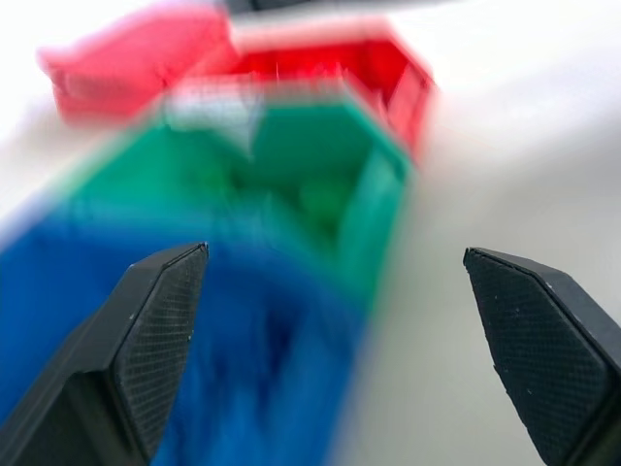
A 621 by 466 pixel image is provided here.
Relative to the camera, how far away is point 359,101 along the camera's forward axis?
0.23 metres

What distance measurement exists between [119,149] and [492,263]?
22.2 cm

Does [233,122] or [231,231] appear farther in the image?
[233,122]

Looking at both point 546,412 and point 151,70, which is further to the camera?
point 151,70

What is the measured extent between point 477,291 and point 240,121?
20.7cm

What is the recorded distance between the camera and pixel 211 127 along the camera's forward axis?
0.27 metres

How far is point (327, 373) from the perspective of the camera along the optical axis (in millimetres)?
140

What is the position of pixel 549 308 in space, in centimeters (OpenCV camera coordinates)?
(4.3, 1.3, 6.8)

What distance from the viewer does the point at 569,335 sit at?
63 millimetres

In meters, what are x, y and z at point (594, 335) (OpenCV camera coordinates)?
(0.045, 0.016, 0.060)

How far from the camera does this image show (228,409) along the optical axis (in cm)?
16.2

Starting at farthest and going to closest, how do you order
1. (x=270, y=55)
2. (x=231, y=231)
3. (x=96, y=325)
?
1. (x=270, y=55)
2. (x=231, y=231)
3. (x=96, y=325)

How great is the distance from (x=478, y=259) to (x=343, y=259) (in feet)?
0.28

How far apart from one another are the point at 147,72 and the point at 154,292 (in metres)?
0.44

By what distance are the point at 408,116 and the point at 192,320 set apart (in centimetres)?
24.4

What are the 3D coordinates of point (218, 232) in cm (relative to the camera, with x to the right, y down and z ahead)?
(-3.5, -0.1, 14.8)

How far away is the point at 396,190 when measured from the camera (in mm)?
234

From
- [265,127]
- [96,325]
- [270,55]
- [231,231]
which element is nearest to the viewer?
[96,325]

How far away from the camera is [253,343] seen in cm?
16.8

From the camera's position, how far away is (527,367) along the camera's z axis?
73 mm

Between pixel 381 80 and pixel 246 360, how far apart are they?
26.8 cm

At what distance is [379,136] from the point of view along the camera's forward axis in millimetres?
235

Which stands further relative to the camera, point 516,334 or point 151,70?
point 151,70
